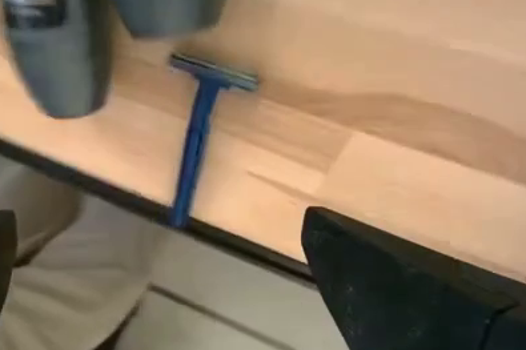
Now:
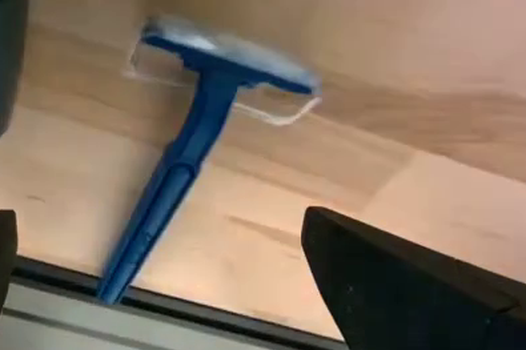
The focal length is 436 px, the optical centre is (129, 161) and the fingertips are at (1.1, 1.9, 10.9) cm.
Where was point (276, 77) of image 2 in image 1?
[236, 84]
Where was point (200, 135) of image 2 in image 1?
[200, 111]
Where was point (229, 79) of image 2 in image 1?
[214, 83]
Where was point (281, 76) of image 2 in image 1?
[239, 84]
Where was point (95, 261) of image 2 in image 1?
[168, 196]
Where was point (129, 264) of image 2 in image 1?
[182, 199]
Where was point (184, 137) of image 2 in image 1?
[193, 112]
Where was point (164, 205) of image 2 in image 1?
[191, 157]
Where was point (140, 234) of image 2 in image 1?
[184, 178]
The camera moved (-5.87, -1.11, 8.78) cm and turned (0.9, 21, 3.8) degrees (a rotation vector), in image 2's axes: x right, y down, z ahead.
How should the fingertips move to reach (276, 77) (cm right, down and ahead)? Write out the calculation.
In image 1: (236, 84)
Lens distortion: small
With the camera's turn undone = (236, 84) rotated by (-0.9, -21, -3.8) degrees = (69, 91)
Disparity in x = 69 - 276 = -207 px
Pixels from centre = 69 - 129 = -60 px
Depth = (focal length × move right - pixels from centre × move ahead) / disparity = (436 × (-5.87) - (-60) × 8.78) / (-207) = (-2559.32 - (-526.8)) / (-207) = -2032.52 / (-207) = 9.8 cm
Right of the camera = (x - centre x) × depth / focal length = (276 - 129) × 9.8 / 436 = 3.3 cm
Down from the camera = (y - centre y) × depth / focal length = (77 - 161) × 9.8 / 436 = -1.9 cm
Offset = (right, down, depth) - fingertips = (3.3, -1.9, 9.8) - (1.1, 1.9, 10.9) = (2.2, -3.8, -1.1) cm
Between the fingers? no
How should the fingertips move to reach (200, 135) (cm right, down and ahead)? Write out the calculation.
In image 1: (200, 111)
Lens distortion: small
With the camera's turn undone = (200, 111) rotated by (-0.9, -21, -3.8) degrees = (35, 118)
Disparity in x = 35 - 200 = -165 px
Pixels from centre = 35 - 129 = -94 px
Depth = (focal length × move right - pixels from centre × move ahead) / disparity = (436 × (-5.87) - (-94) × 8.78) / (-165) = (-2559.32 - (-825.32)) / (-165) = -1734 / (-165) = 10.5 cm
Right of the camera = (x - centre x) × depth / focal length = (200 - 129) × 10.5 / 436 = 1.7 cm
Down from the camera = (y - centre y) × depth / focal length = (135 - 161) × 10.5 / 436 = -0.6 cm
Offset = (right, down, depth) - fingertips = (1.7, -0.6, 10.5) - (1.1, 1.9, 10.9) = (0.6, -2.5, -0.4) cm
Between the fingers? no
